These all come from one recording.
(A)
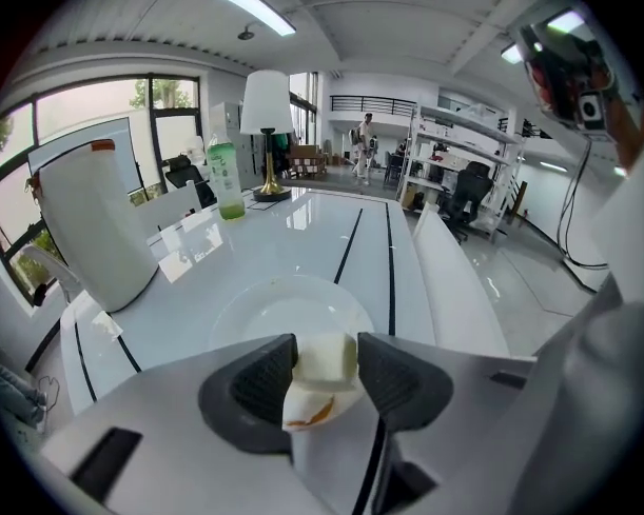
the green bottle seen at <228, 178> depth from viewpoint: 28.9 centimeters.
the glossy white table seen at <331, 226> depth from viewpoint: 31.9 centimeters.
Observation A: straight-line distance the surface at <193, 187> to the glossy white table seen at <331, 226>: 63.8 centimeters.
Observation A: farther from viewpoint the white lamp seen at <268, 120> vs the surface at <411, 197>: The surface at <411, 197>.
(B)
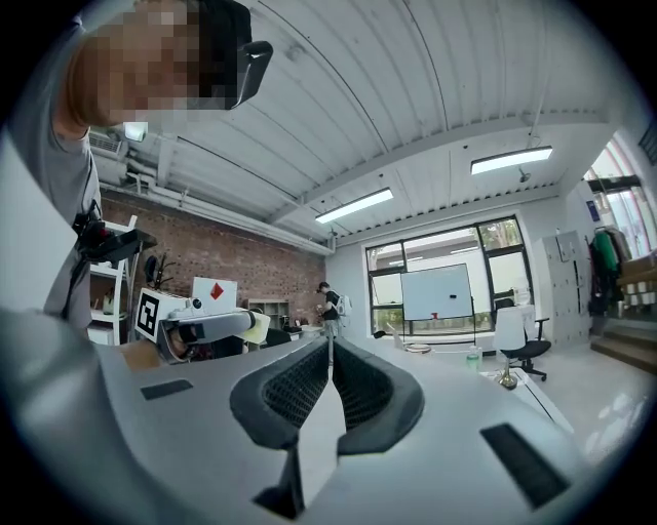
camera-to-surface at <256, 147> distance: 141.3 centimeters.
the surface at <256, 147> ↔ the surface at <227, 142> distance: 33.1 centimeters.
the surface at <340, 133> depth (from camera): 134.3 centimeters.
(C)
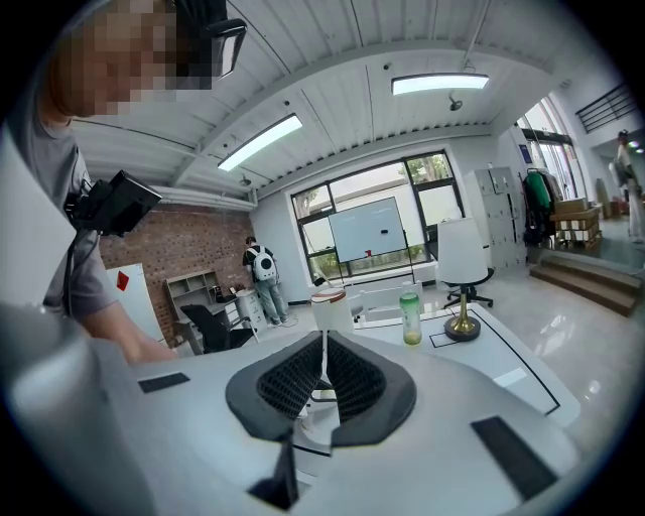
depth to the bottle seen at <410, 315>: 43.0 centimeters.
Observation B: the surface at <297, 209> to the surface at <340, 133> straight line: 129.8 centimeters.
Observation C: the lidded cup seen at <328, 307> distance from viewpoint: 49.2 centimeters.
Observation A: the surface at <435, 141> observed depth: 213.0 centimeters.
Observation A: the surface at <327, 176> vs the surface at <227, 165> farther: The surface at <327, 176>.
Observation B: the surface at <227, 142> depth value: 126.9 centimeters.
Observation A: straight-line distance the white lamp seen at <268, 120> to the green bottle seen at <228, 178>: 19.3 centimeters.
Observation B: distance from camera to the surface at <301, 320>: 331.5 centimeters.
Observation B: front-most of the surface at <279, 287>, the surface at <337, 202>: The surface at <337, 202>.
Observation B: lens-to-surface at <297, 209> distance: 237.0 centimeters.
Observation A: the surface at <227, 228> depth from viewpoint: 31.1 centimeters.
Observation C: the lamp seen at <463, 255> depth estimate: 34.2 centimeters.
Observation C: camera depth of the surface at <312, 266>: 363.8 centimeters.
